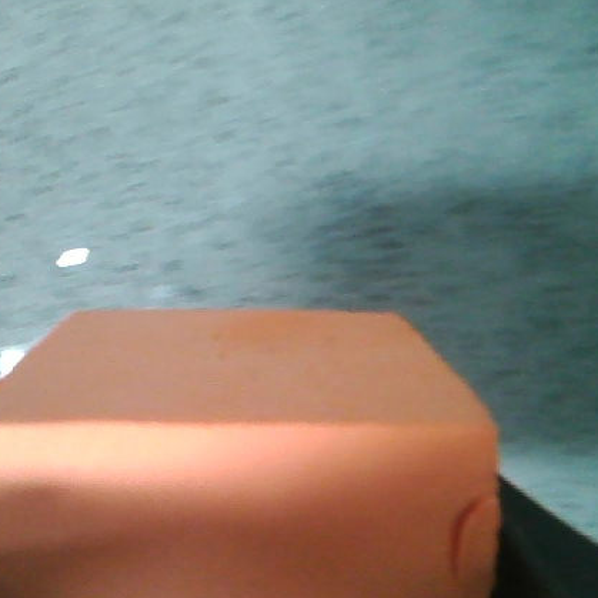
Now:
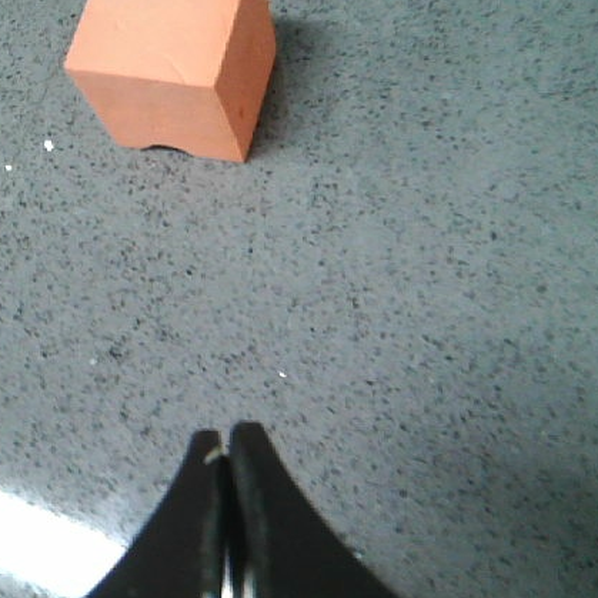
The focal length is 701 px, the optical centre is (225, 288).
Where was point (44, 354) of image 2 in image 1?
out of view
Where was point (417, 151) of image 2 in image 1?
hidden
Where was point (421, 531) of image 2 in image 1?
out of view
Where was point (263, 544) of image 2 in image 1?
on the gripper
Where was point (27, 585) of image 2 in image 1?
out of view
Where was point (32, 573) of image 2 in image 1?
out of view
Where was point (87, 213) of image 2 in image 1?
out of view
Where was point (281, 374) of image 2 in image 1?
out of view
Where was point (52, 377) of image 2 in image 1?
out of view
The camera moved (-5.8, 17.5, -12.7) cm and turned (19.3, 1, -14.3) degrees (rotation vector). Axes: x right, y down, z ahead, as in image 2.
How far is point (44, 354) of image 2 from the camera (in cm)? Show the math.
Match in image 1: out of view, so can't triangulate
Depth ≈ 29.9 cm
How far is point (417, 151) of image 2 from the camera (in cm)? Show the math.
Match in image 1: hidden, so can't triangulate
Depth ≈ 29.6 cm
